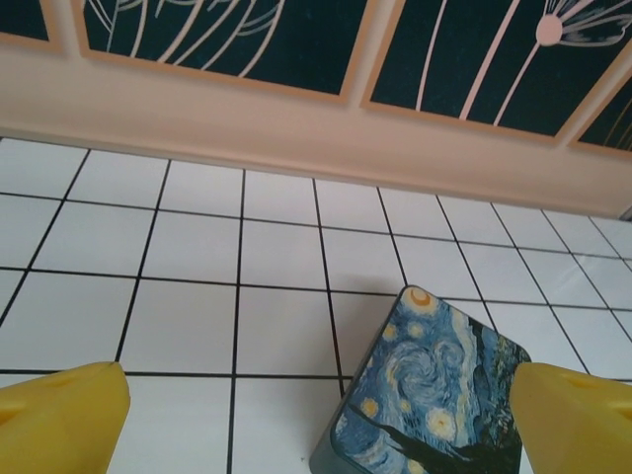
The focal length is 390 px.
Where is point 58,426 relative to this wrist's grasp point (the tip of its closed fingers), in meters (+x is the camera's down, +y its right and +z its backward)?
(0.000, -0.048, 0.023)

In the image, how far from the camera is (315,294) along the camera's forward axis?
430 millimetres

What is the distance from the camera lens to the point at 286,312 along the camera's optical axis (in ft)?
1.333

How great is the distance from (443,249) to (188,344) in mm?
351

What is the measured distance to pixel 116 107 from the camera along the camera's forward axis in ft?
1.655

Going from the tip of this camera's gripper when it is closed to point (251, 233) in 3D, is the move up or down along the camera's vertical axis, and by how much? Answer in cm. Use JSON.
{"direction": "up", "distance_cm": 4.1}

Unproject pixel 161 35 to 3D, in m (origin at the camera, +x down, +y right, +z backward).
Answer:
(-0.237, -0.177, -0.450)

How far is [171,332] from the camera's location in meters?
0.361

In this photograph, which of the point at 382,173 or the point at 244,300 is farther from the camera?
the point at 382,173

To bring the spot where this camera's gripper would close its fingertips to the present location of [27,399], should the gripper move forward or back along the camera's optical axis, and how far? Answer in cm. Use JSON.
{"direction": "back", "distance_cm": 2.1}

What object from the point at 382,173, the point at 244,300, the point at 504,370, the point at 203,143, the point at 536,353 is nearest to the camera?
the point at 504,370

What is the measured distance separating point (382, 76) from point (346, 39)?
0.070 m

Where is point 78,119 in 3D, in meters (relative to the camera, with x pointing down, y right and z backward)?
(-0.157, -0.311, -0.511)

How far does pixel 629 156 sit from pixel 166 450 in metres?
0.784

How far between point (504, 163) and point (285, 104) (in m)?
0.367

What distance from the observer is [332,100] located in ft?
1.727

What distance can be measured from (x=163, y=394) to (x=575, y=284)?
0.546 m

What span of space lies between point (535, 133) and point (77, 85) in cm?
64.6

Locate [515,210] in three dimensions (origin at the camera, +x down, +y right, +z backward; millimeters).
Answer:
(-47, 334, -642)

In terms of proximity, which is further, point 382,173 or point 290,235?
point 382,173

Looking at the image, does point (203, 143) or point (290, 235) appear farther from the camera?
point (203, 143)

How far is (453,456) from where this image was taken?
0.269 m

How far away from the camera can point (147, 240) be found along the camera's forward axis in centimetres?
42.6

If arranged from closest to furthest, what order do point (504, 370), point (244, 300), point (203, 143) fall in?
point (504, 370)
point (244, 300)
point (203, 143)

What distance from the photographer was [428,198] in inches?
23.78

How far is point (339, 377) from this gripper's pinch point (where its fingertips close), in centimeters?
29.3

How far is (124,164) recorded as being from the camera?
498 millimetres
